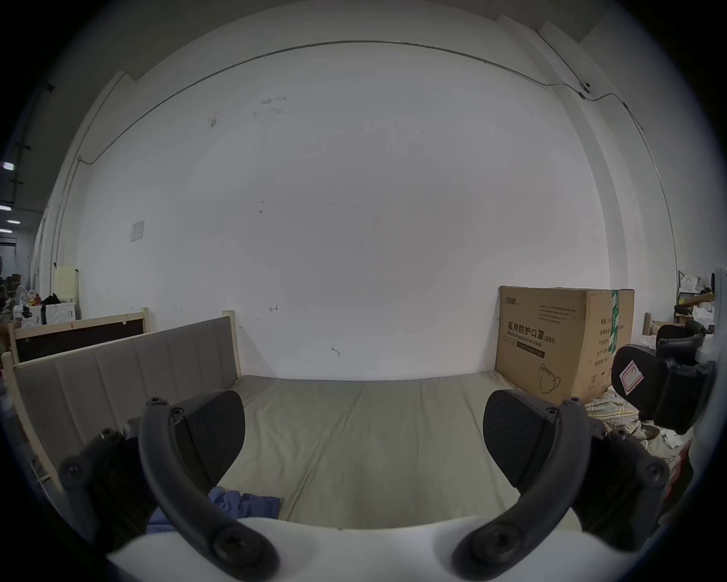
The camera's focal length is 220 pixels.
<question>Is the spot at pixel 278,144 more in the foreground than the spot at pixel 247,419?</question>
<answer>no</answer>
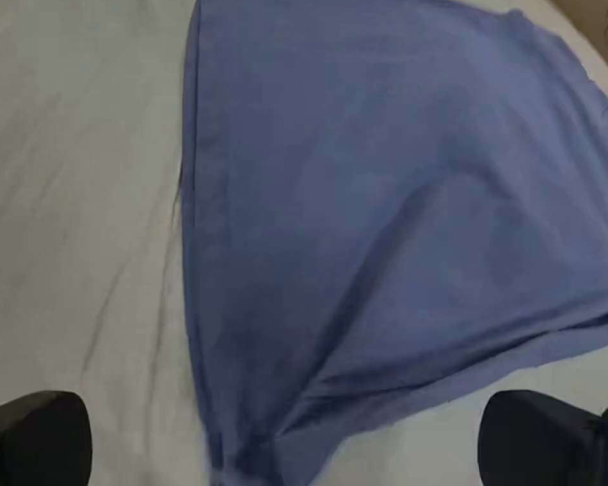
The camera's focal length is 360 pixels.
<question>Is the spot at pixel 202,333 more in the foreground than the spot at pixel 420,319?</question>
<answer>yes</answer>
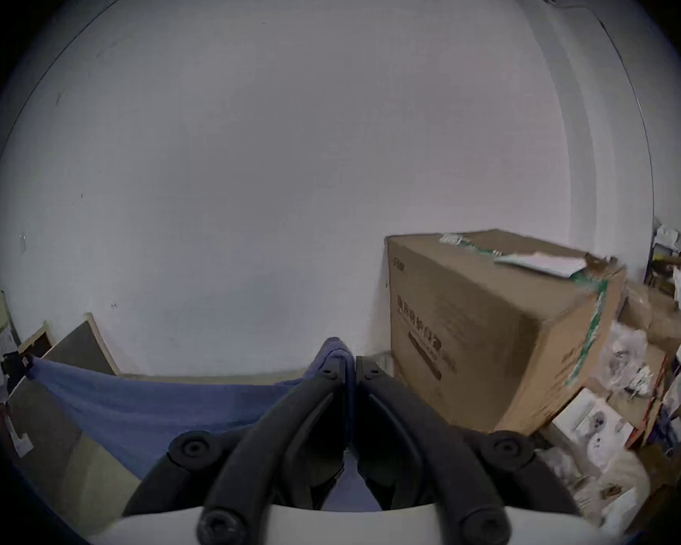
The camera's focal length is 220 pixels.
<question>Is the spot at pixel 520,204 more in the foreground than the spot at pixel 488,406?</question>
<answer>no</answer>
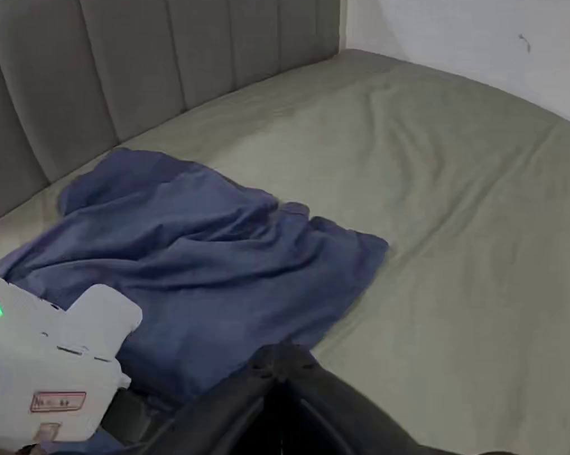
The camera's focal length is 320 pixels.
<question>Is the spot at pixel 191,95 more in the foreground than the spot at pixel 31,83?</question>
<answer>no</answer>
